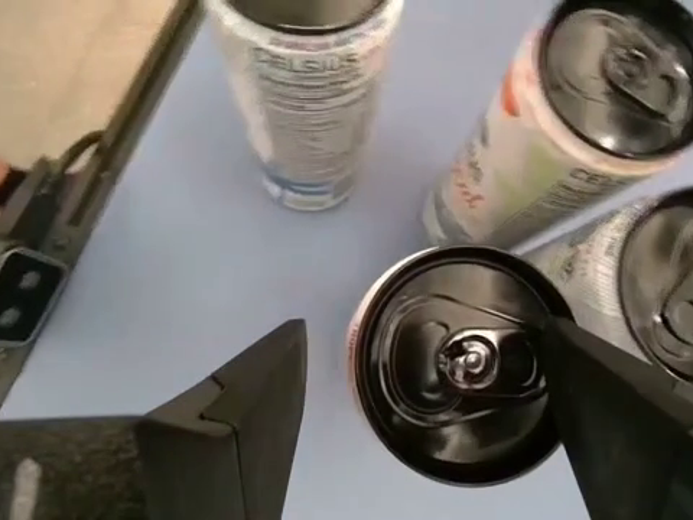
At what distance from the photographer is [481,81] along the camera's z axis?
275 millimetres

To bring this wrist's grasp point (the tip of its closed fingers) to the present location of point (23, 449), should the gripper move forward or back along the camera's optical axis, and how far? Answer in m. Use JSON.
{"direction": "back", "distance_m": 0.070}

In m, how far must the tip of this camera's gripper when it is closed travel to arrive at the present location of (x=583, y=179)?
0.071

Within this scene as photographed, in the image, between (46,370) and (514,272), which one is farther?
(46,370)

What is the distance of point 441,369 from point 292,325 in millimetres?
36

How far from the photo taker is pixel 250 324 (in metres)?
0.246

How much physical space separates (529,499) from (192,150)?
25.7cm

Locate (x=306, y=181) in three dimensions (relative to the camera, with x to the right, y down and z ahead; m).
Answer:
(-0.018, -0.036, 0.217)

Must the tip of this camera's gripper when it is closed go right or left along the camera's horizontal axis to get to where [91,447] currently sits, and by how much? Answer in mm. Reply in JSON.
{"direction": "left", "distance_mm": 39}

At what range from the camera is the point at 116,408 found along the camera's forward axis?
0.236 metres

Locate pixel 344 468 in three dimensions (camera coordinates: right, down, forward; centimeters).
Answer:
(-0.1, 10.5, 23.7)

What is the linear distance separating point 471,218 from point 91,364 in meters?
0.196

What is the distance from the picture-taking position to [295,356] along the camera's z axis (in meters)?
0.089

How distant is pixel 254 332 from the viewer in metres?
0.245

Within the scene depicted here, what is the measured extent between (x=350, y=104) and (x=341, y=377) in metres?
0.145

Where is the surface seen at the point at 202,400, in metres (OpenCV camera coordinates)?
(-0.020, 0.020, 0.068)

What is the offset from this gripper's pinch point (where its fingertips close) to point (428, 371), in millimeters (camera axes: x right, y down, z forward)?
(0, 7, 0)

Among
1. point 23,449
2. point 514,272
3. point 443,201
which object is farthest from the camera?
point 443,201

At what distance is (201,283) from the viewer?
248 mm

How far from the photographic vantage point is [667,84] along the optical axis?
11.2 centimetres

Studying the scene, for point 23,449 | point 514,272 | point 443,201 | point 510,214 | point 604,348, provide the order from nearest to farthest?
point 23,449, point 604,348, point 514,272, point 510,214, point 443,201

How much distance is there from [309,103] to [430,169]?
0.134 meters

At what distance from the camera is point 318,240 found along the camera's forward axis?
254 millimetres

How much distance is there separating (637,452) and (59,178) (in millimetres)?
250

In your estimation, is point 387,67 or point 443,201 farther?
point 387,67

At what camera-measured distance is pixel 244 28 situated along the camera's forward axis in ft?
0.398

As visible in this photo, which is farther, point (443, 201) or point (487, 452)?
point (443, 201)
